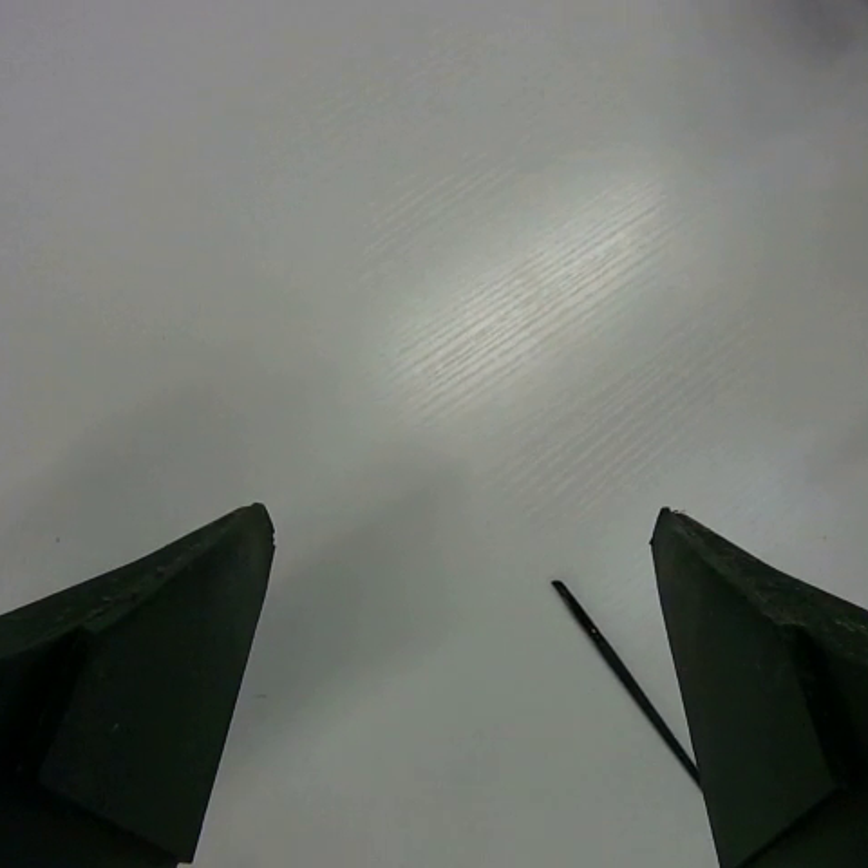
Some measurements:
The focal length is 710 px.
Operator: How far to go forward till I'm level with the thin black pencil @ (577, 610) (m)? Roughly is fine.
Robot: Close to 0.07 metres.
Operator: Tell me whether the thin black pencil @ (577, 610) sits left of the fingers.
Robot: Nope.
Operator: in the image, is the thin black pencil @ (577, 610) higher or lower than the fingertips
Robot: The thin black pencil @ (577, 610) is lower in the image.
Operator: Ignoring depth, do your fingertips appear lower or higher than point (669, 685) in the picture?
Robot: In the picture, the fingertips appear higher than point (669, 685).
